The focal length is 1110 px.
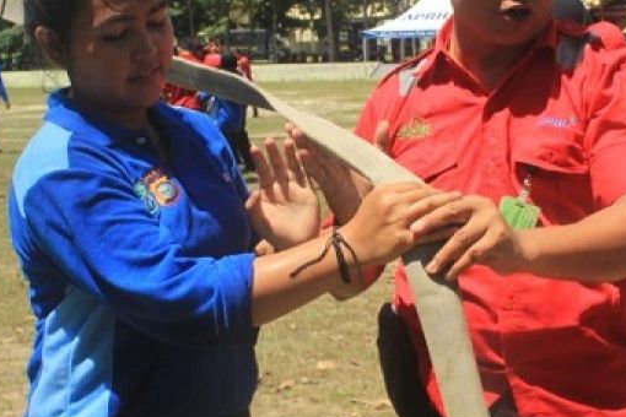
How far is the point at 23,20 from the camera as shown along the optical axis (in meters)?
2.18

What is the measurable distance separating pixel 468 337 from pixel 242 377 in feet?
1.93

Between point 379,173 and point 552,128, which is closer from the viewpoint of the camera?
point 379,173

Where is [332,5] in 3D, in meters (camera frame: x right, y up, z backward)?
(0.95, 10.18, -55.31)

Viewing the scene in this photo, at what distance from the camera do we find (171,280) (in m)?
1.76

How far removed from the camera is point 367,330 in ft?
24.0

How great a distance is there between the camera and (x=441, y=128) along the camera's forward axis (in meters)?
2.45

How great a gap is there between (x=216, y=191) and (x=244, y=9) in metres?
51.7

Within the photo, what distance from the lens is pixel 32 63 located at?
2.58 m

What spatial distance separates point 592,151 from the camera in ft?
7.22

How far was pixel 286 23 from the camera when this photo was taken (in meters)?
57.1

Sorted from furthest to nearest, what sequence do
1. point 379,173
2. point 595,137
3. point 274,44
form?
point 274,44 → point 595,137 → point 379,173

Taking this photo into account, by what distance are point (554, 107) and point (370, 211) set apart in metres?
0.69

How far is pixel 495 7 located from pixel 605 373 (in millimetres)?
774

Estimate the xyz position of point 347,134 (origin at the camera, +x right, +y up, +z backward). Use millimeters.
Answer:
(59, 127, -1883)

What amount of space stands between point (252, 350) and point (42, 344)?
0.42 metres

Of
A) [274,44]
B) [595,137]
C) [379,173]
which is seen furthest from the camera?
[274,44]

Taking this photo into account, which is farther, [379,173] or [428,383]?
[428,383]

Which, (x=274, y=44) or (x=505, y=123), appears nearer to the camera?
(x=505, y=123)

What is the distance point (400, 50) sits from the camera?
182 ft

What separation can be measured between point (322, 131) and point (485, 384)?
0.67 metres

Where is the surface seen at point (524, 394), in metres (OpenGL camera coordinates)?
(0.43, -0.37, -2.24)

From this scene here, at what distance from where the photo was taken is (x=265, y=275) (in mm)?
1778
